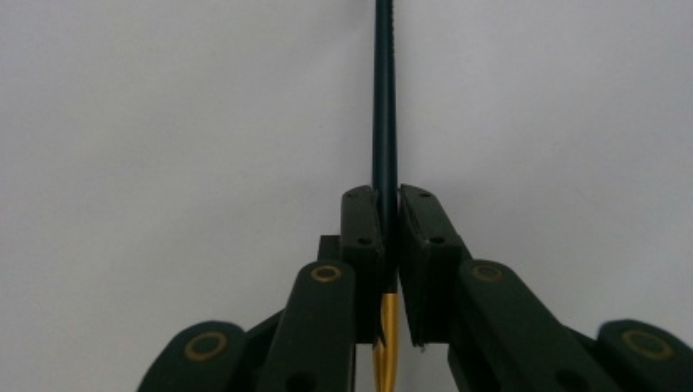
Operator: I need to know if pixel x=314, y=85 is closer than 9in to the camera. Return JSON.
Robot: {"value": true}
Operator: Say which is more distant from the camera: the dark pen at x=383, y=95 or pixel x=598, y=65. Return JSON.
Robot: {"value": "pixel x=598, y=65"}
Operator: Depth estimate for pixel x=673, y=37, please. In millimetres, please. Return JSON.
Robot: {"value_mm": 121}
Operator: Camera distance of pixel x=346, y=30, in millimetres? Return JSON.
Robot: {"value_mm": 128}
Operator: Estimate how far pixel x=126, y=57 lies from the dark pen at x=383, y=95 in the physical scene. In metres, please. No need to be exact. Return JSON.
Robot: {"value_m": 0.10}
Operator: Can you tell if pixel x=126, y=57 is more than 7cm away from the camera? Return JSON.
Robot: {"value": true}
